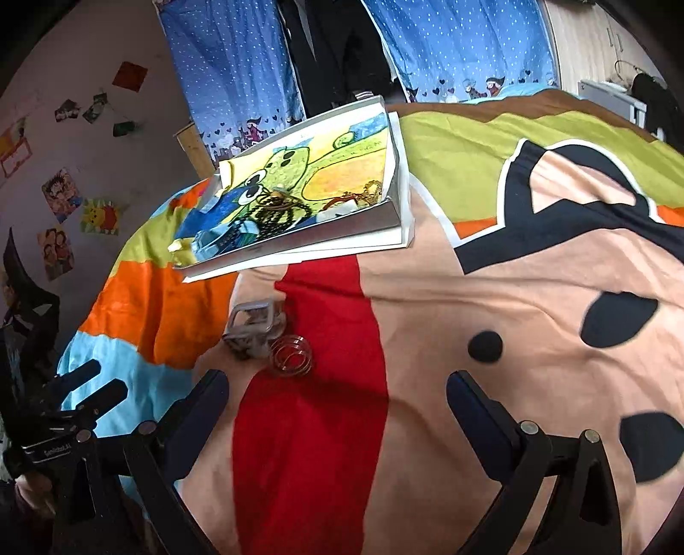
Which object, point x=244, y=219 or the bedspread at pixel x=491, y=299, has more distance to the camera?

Point x=244, y=219.

Work out how far point x=508, y=123 is from the camera's viewpoint. Report lengths in cm.

25.4 cm.

Can you tell how much farther the camera is from point x=452, y=240 than from point x=317, y=475? Report lengths in cm.

9.9 cm.

From where this photo was taken, how far away is point x=194, y=270? Report lengths in cm.

35.0 cm.

Is point x=305, y=401 nearer to the camera than point x=339, y=358, or the other way round?

Point x=305, y=401.

